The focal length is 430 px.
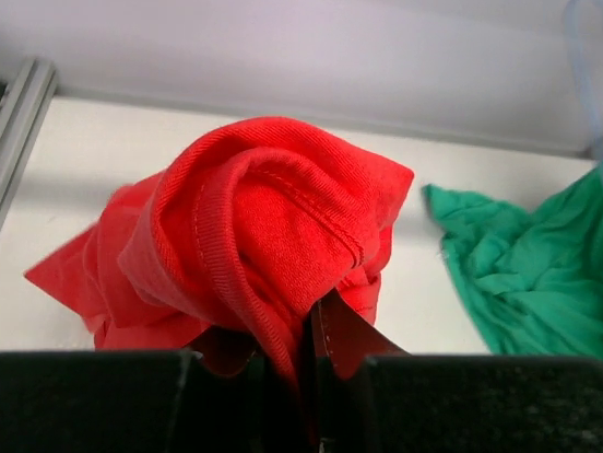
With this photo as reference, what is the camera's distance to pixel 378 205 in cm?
12.3

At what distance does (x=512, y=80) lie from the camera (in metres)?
0.681

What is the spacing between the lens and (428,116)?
0.757 metres

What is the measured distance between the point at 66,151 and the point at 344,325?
657 millimetres

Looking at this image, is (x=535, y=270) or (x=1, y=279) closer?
(x=1, y=279)

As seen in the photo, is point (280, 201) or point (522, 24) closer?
point (280, 201)

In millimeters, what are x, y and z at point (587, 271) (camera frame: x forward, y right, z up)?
(601, 404, -64)

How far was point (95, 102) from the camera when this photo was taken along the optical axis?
67.6 cm

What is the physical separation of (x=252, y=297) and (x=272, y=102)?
672 millimetres

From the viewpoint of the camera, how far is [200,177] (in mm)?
107

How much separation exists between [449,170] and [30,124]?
2.183 ft

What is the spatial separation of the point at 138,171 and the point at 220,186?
584mm

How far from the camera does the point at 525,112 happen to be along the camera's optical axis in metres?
0.747

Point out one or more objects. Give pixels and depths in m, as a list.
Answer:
- red cloth (265, 228): 0.103 m

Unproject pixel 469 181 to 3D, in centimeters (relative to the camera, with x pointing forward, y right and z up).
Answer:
(74.3, 29.2, 7.9)

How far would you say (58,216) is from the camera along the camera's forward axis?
0.581 metres

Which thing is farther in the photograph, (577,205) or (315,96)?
(315,96)

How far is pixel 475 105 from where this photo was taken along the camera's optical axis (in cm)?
73.5
